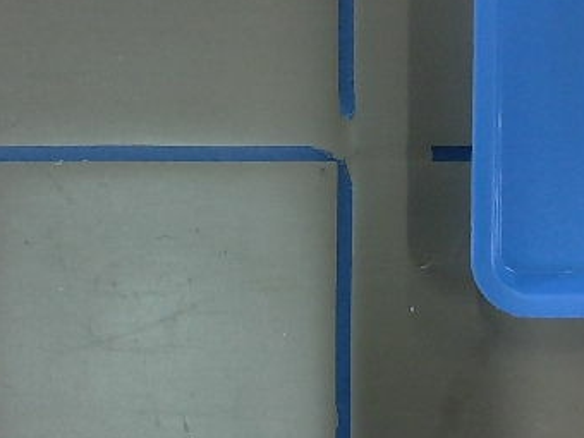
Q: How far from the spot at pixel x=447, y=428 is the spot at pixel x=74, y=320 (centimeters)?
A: 25.5 centimeters
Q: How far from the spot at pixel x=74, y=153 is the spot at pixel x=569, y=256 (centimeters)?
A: 32.8 centimeters
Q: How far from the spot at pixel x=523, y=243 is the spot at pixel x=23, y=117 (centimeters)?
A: 33.4 centimeters
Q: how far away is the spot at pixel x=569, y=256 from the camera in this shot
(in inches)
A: 20.4 inches
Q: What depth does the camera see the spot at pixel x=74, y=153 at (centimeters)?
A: 51.6 centimeters
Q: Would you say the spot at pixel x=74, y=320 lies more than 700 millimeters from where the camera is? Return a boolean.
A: False
